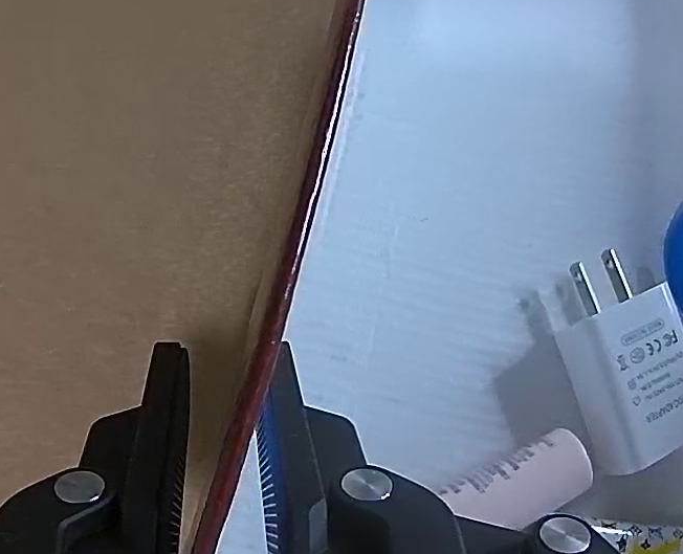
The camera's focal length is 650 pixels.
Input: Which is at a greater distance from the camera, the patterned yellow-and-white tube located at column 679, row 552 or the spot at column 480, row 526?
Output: the patterned yellow-and-white tube located at column 679, row 552
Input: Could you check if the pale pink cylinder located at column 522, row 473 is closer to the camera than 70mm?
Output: no
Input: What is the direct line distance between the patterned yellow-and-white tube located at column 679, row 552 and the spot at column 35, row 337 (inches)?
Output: ~8.2in
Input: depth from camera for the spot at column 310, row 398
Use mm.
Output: ~180mm
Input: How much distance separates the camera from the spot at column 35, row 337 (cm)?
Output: ~17.7cm
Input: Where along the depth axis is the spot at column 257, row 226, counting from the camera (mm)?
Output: ~195mm
